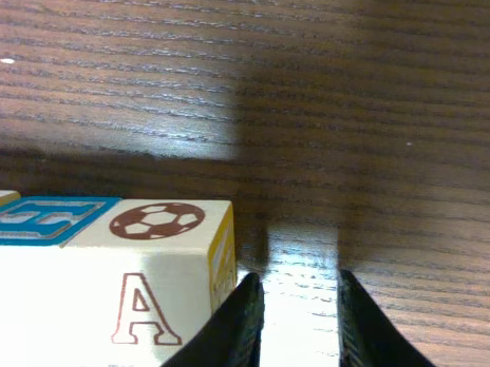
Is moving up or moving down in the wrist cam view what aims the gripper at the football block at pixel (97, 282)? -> Go up to aim at the football block at pixel (97, 282).
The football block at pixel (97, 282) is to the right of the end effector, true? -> No.
